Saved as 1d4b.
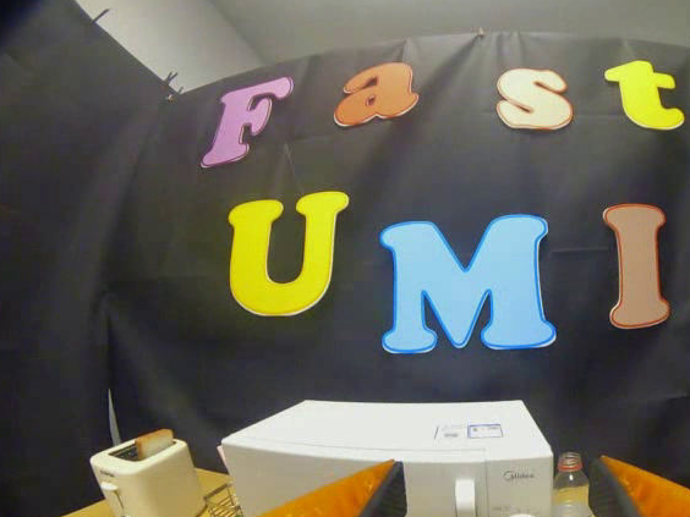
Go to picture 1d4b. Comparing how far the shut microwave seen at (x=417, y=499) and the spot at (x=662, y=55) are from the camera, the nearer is the shut microwave seen at (x=417, y=499).
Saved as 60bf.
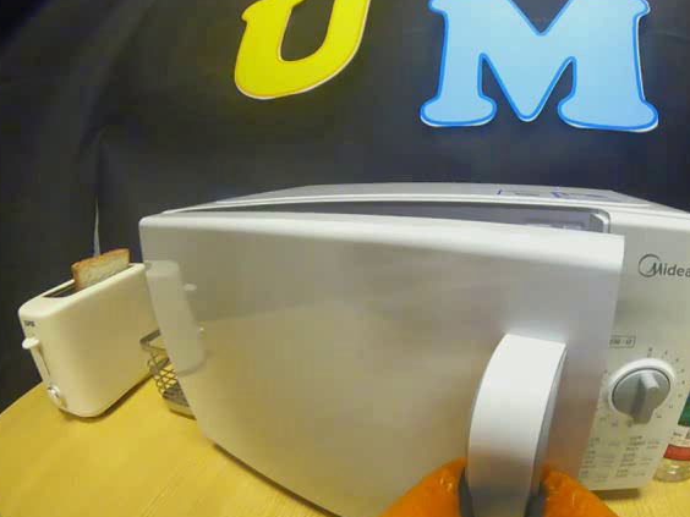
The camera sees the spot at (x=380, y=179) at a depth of 615 millimetres.
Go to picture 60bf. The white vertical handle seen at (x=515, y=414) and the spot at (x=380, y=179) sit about 555 millimetres from each other.
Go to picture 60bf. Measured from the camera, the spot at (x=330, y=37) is 610 millimetres away.
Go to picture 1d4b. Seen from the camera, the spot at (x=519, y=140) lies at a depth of 784 millimetres.
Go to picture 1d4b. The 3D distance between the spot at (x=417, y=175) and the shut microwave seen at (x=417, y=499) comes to 714 millimetres.
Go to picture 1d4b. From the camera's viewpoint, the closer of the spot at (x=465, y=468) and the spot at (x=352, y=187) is the spot at (x=465, y=468).
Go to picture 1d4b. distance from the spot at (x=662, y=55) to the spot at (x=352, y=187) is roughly 901 millimetres
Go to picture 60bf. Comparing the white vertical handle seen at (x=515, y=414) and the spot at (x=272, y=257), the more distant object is the spot at (x=272, y=257).
